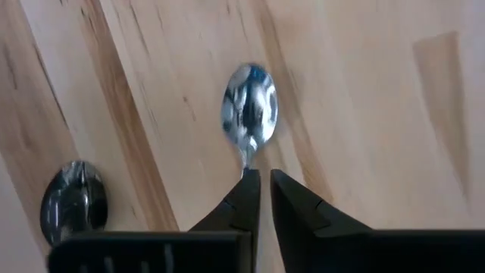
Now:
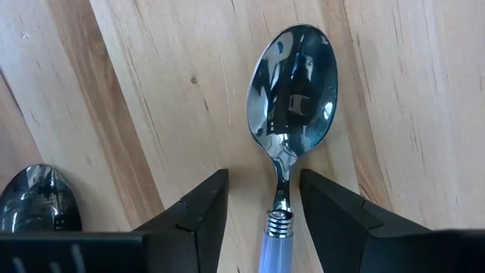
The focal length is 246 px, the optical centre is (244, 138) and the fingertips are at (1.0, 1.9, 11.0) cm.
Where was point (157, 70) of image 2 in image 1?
[160, 94]
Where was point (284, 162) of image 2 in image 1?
[247, 150]
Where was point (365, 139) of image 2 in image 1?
[302, 135]
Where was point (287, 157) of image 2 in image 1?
[249, 148]
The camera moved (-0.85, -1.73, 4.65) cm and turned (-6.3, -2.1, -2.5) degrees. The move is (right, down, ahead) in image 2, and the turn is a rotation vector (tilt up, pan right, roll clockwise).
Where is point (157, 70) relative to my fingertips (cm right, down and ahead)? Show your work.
Match in image 1: (160, 94)
Lens distortion: small, but the parallax is too slight for a reliable depth
Depth by eye ≈ 9.5 cm
Right of the camera = (x − centre x) × depth / focal length = (157 − 244) × 9.5 / 246 = -3.4 cm
Down from the camera = (y − centre y) × depth / focal length = (70 − 138) × 9.5 / 246 = -2.6 cm
From the fingertips = (right, down, depth) − fingertips = (-3.4, -2.6, 9.5) − (1.0, 1.9, 11.0) = (-4.4, -4.5, -1.5) cm
If I closed now, would that point be between the fingertips? no
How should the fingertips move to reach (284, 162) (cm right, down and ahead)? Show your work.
Match in image 1: (247, 150)
Lens distortion: small
With the camera's turn undone = (247, 150) rotated by (6.3, 2.1, 2.5) degrees = (256, 123)
Disparity in y = 123 − 162 = -39 px
Pixels from centre = 123 − 138 = -15 px
Depth = (focal length × move down − pixels from centre × move ahead) / disparity = (246 × (-1.73) − (-15) × 4.65) / (-39) = (-425.58 − (-69.75)) / (-39) = -355.83 / (-39) = 9.1 cm
Right of the camera = (x − centre x) × depth / focal length = (284 − 244) × 9.1 / 246 = 1.5 cm
Down from the camera = (y − centre y) × depth / focal length = (162 − 138) × 9.1 / 246 = 0.9 cm
From the fingertips = (right, down, depth) − fingertips = (1.5, 0.9, 9.1) − (1.0, 1.9, 11.0) = (0.5, -1.0, -1.9) cm
If I closed now, would that point be between the fingertips? maybe
